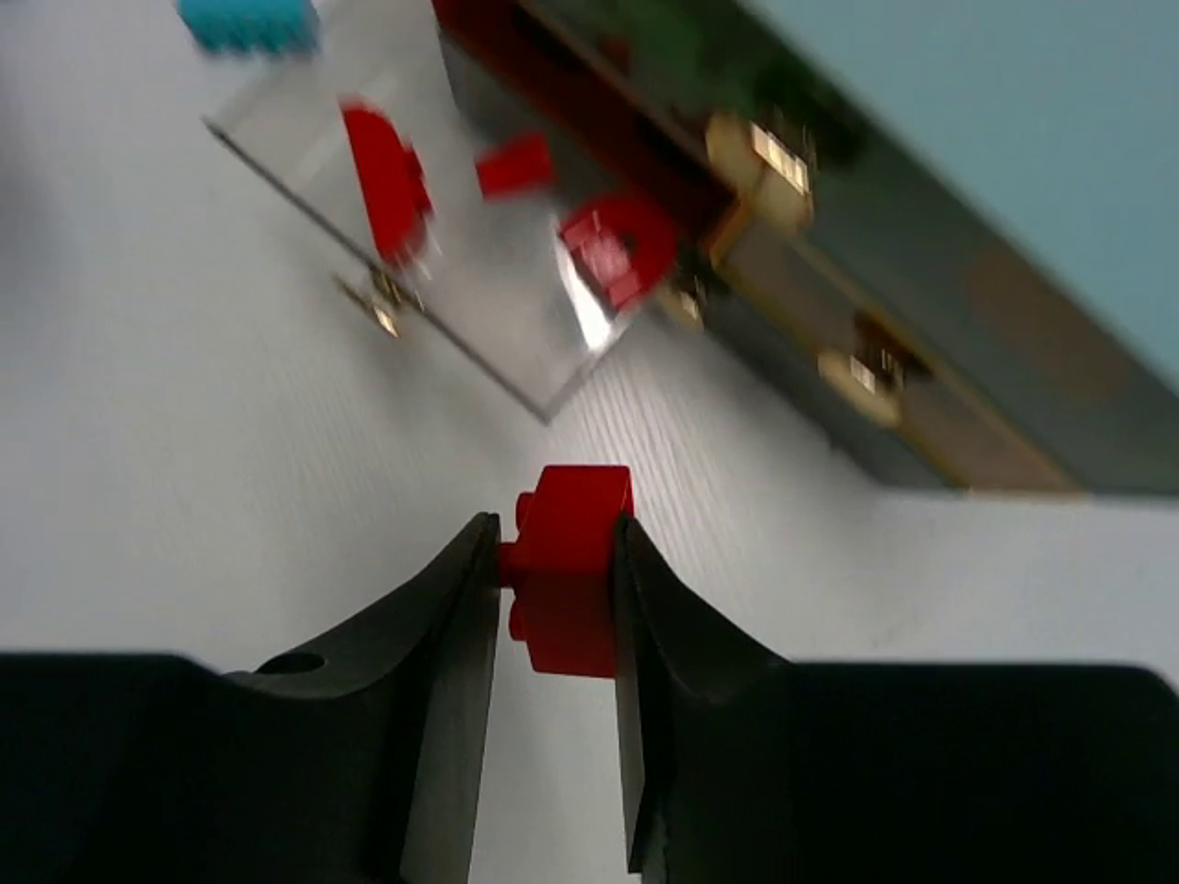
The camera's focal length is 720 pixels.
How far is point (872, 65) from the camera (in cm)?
17.8
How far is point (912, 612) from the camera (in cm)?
41.2
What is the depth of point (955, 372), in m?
0.253
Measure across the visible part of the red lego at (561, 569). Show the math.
Real size ≈ 4.4 cm
Edge pixels: (550, 671), (574, 466)
Size in the image = √((574 - 550)² + (671 - 466)²) = 206 px
